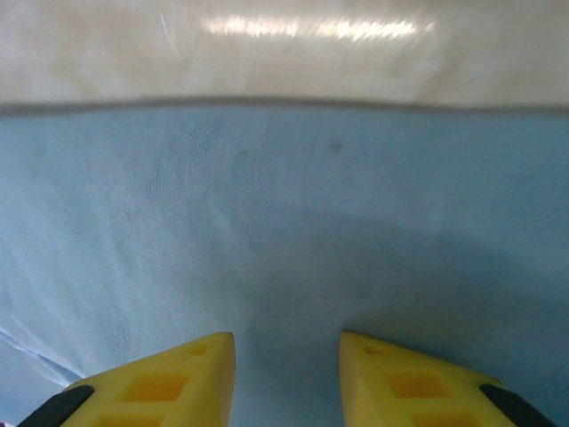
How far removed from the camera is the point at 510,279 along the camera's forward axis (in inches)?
3.17

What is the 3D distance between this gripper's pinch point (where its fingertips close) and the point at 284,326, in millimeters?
17

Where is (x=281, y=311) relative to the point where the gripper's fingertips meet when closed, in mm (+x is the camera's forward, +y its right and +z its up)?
(16, -2, 6)

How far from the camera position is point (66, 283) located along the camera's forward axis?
163 mm

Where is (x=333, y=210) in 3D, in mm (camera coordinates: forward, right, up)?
(92, 13, 2)

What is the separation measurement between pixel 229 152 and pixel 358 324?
0.198ft

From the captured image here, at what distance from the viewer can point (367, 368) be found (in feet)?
0.232

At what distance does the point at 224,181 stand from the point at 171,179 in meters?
0.020

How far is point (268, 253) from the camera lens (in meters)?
0.105

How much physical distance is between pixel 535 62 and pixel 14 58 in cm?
15.1

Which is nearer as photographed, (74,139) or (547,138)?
(547,138)

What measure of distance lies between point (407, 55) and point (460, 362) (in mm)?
75

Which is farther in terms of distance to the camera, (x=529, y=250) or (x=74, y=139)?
(x=74, y=139)

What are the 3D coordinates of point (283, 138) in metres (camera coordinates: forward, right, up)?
(0.089, 0.000, 0.020)

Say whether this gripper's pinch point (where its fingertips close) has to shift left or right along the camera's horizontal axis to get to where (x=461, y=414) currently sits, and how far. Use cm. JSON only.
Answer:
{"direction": "right", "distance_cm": 2.9}

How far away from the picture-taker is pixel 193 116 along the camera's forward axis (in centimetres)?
9.8

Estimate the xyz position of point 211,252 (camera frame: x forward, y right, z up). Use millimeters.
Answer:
(114, -24, -11)

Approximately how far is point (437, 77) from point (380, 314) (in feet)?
0.197

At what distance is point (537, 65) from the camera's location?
61 millimetres

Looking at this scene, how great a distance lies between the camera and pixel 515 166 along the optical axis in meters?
0.070

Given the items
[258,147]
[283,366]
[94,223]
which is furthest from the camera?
[94,223]

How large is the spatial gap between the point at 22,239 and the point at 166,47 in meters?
0.130

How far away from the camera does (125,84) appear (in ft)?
0.338

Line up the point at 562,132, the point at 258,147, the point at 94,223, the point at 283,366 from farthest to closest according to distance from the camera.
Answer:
the point at 94,223
the point at 283,366
the point at 258,147
the point at 562,132

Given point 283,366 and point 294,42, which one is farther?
point 283,366

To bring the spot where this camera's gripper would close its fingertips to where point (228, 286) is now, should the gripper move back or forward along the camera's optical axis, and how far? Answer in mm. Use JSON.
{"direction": "forward", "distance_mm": 23}

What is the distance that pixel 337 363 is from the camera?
10.7 cm
